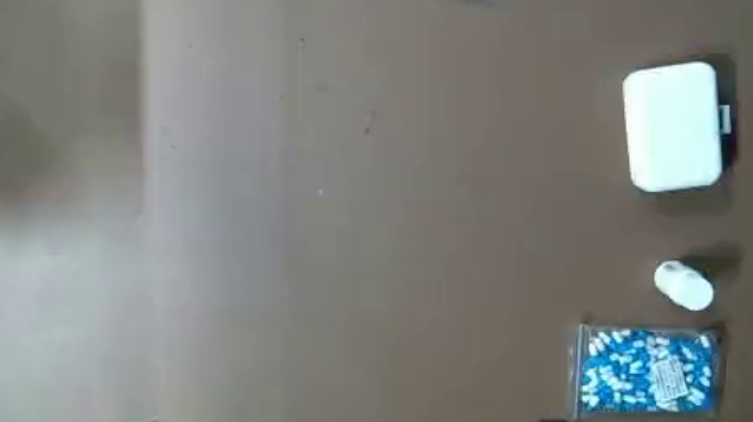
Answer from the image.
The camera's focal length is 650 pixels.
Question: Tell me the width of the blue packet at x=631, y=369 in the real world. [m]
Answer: 0.085 m

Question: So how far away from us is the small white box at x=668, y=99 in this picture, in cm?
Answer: 55.8 cm

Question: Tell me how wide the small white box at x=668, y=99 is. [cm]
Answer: 7.7 cm

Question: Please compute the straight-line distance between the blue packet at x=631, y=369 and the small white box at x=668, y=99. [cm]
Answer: 25.9 cm

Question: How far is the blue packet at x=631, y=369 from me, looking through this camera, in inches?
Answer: 24.5 in

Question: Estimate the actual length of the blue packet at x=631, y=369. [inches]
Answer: 5.6 in

